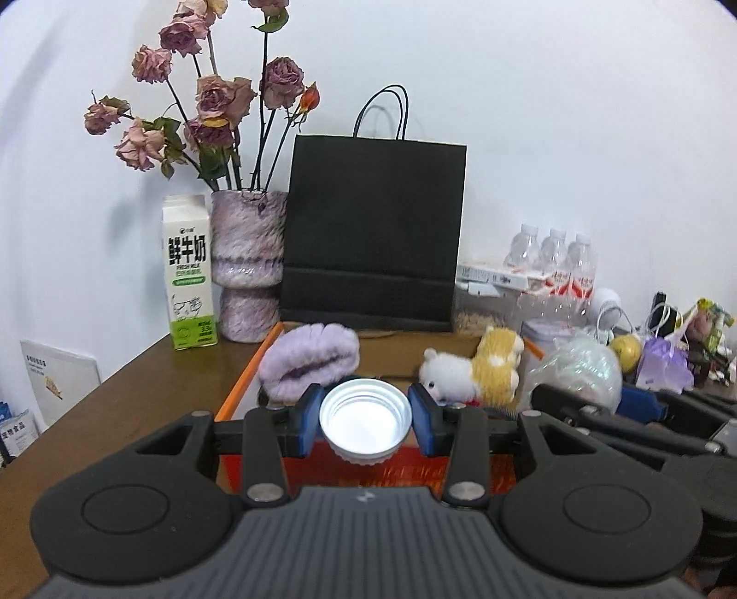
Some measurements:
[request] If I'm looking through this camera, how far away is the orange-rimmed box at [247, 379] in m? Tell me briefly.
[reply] I'd say 0.283 meters.
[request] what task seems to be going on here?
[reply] Moving a round white lid, maybe into the box
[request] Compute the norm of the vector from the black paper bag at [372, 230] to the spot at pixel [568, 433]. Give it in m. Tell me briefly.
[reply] It comes to 0.431 meters.
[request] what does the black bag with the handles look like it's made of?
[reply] Probably paper
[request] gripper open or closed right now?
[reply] It's closed on a round white lid.
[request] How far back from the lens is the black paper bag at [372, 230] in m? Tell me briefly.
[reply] Close to 0.482 meters.
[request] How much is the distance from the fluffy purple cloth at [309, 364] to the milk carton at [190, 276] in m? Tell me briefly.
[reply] Just about 0.277 meters.
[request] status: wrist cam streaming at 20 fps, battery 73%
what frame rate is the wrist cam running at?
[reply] The wrist cam is streaming at 20 fps.
